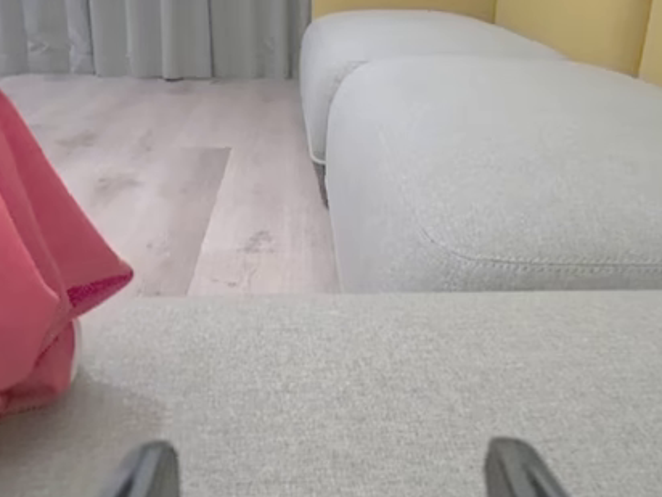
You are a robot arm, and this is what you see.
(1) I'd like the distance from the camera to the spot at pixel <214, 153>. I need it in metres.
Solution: Around 2.33 m.
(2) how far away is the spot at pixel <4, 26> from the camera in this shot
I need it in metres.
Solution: Around 3.57 m.
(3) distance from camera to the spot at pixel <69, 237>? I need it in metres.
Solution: Around 0.27 m.
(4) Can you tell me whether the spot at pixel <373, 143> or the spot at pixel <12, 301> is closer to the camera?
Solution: The spot at pixel <12, 301>.
